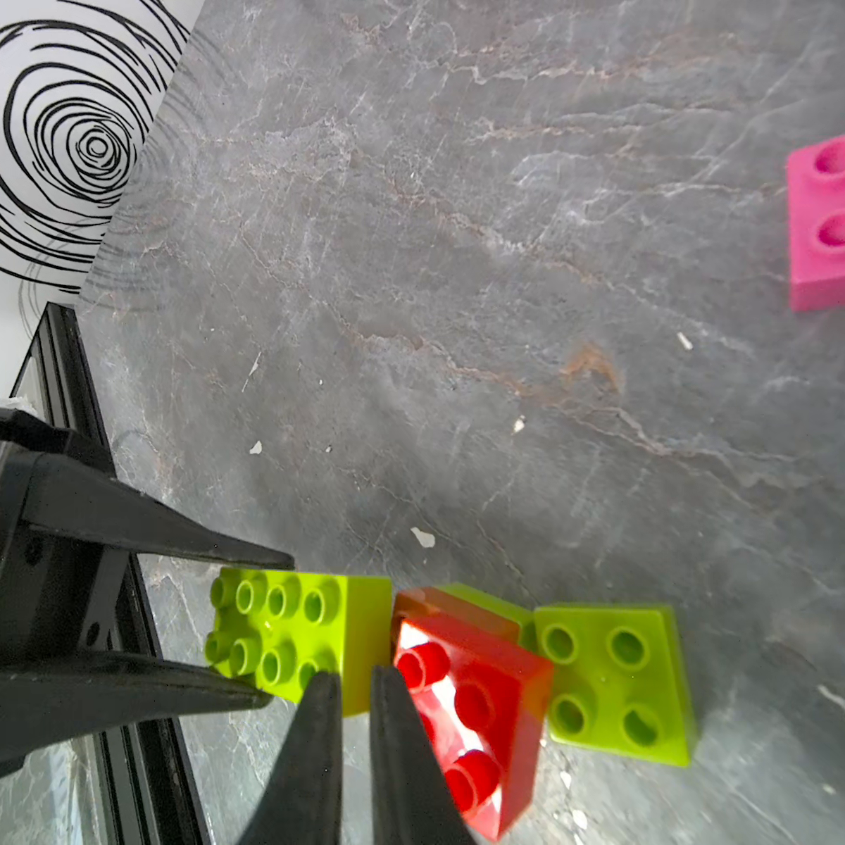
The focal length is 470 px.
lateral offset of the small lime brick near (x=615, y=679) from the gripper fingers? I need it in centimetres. right 6.4 cm
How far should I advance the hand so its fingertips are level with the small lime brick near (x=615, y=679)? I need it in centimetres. 1.6 cm
